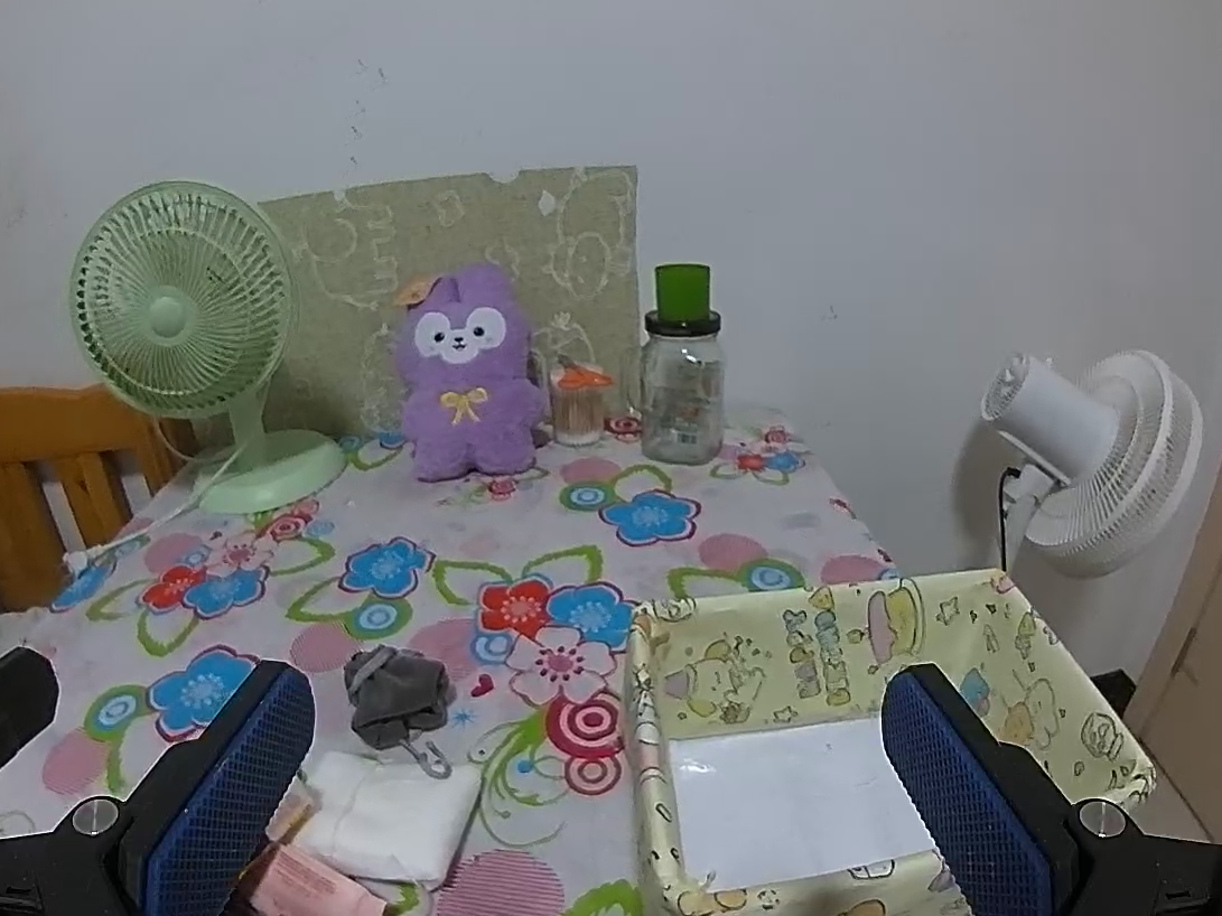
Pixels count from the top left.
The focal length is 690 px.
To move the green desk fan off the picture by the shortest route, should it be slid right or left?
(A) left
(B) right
A
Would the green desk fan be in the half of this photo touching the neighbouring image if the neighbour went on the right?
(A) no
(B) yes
A
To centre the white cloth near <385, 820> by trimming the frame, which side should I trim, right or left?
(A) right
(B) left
A
